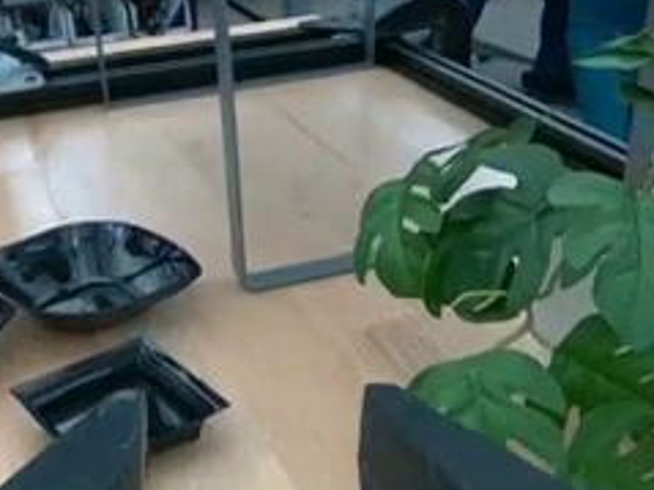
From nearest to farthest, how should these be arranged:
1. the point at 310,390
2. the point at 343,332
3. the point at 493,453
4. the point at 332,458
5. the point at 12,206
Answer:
the point at 493,453 < the point at 332,458 < the point at 310,390 < the point at 343,332 < the point at 12,206

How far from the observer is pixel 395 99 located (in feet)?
2.234

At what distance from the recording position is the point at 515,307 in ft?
0.952

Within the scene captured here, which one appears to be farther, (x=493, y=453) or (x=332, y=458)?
(x=332, y=458)

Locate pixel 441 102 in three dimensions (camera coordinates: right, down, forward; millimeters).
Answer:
(79, -103, 673)

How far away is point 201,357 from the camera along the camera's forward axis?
0.377 metres

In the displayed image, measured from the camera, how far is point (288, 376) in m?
0.364

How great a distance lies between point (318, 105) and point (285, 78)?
7.6 cm

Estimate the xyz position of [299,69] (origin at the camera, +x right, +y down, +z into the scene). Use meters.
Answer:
(-0.025, -0.143, 0.741)

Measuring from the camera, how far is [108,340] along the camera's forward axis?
0.386m

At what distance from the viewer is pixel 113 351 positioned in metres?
0.355

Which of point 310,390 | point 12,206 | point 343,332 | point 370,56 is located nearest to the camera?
point 310,390

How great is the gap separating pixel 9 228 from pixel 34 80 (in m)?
0.223

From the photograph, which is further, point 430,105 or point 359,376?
point 430,105

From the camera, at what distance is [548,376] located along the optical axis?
0.260m

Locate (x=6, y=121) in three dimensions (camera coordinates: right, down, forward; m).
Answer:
(-0.244, -0.095, 0.648)

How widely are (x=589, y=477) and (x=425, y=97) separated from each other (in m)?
0.461

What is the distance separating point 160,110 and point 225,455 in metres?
0.398

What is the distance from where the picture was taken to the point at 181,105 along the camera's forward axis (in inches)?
26.59

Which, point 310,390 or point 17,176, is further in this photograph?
point 17,176

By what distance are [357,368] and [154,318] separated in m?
0.097

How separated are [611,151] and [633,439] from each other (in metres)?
0.296

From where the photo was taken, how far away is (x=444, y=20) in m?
0.773
